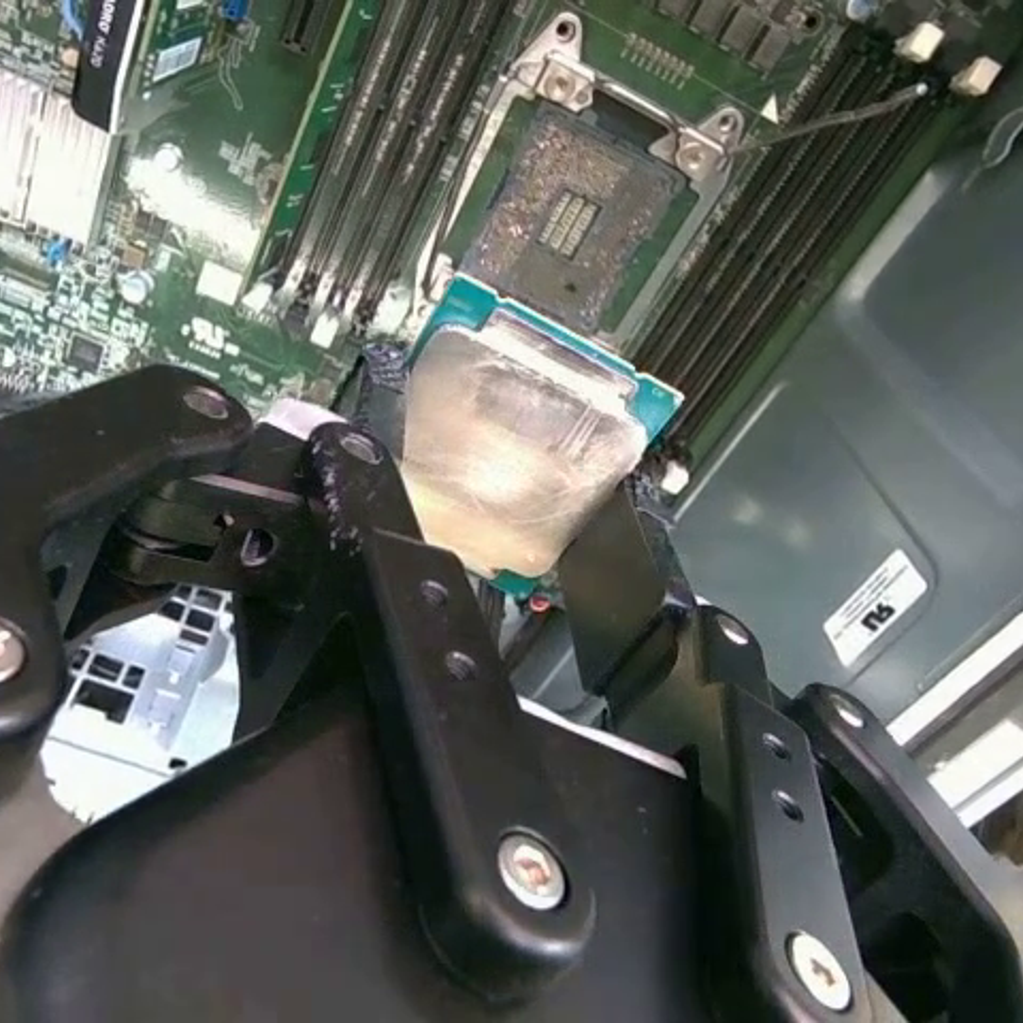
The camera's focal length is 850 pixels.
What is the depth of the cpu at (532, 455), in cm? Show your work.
True size ≈ 4.1 cm
Endpoints: (406, 382), (603, 496)
Apparent size = √((603 − 406)² + (496 − 382)²) = 228 px
Depth = focal length × true size ÷ apparent size = 850 × 4.1 ÷ 228 = 15.3 cm
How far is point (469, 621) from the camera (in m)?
0.086
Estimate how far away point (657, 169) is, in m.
0.256
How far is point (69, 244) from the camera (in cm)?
27.5
